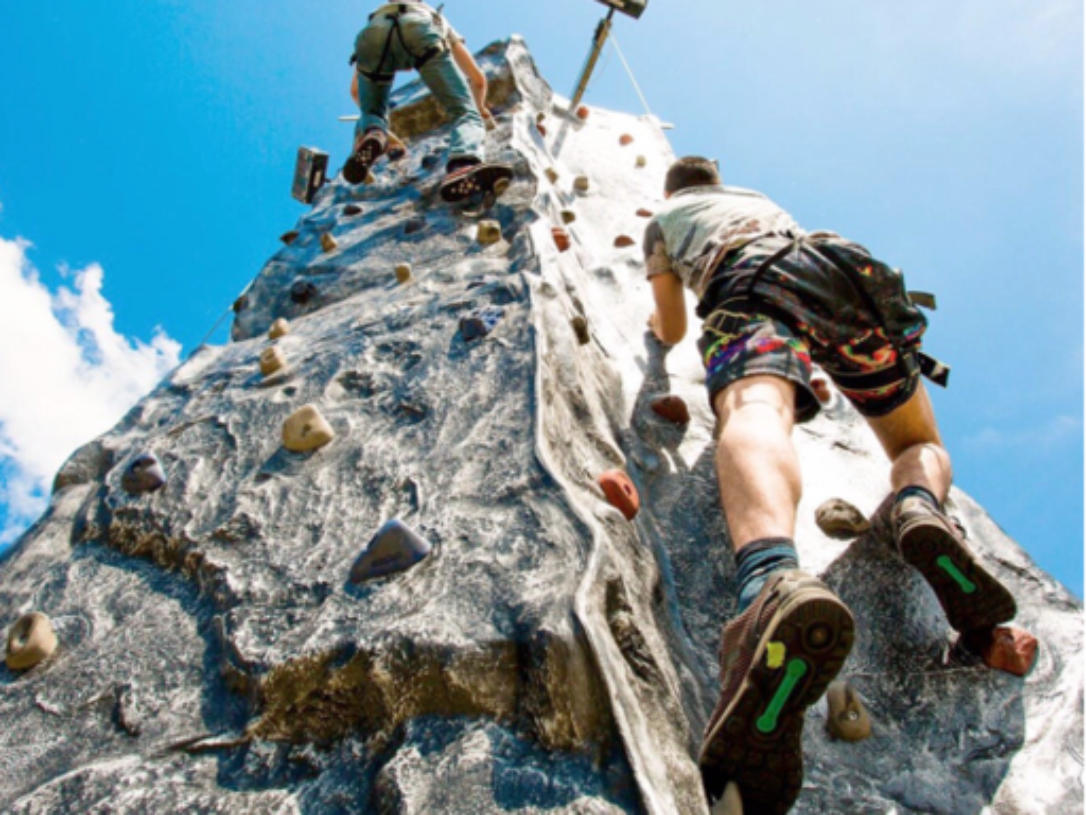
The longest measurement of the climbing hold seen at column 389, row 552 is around 0.13 metres.
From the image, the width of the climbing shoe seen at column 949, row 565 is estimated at 0.09 metres.
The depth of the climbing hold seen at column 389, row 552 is 1.60 metres.
